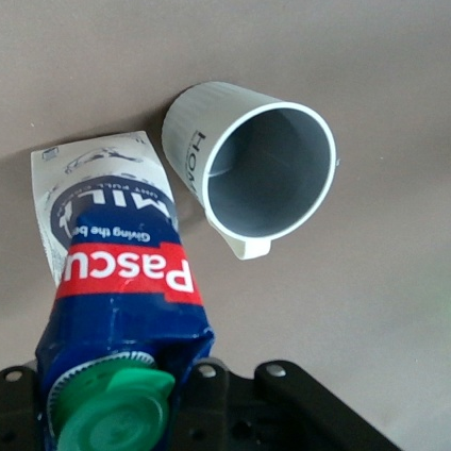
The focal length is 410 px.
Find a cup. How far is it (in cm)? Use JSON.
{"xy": [253, 153], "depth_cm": 30.9}
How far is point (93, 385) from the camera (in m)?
0.099
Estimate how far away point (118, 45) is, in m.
0.269
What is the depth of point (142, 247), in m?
0.131
